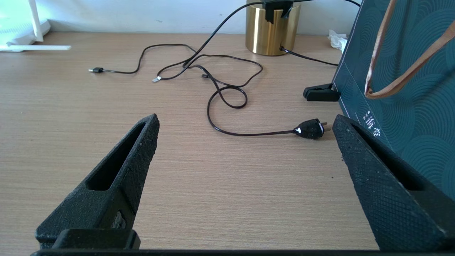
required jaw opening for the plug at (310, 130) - 1.2 in
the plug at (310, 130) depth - 13.8 in
